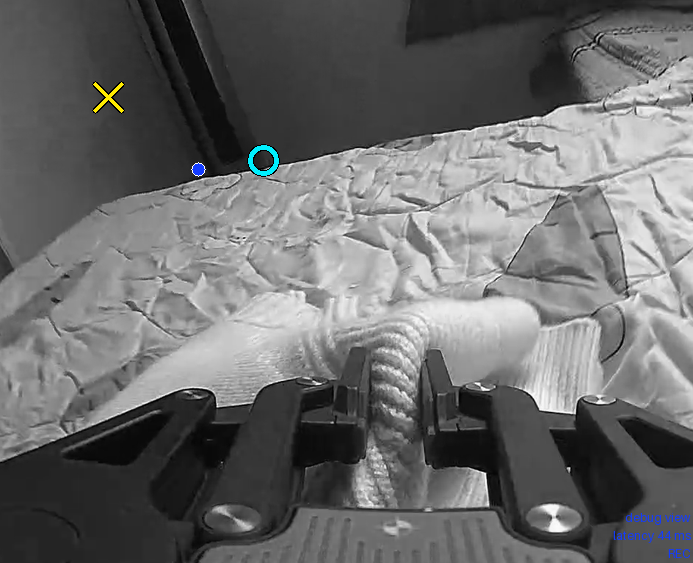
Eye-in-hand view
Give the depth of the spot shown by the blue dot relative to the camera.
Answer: 1.68 m.
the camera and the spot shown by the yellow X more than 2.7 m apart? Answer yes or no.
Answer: no
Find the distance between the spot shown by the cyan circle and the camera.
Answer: Depth: 1.52 m.
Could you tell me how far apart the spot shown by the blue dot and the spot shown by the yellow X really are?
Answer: It comes to 0.42 m.
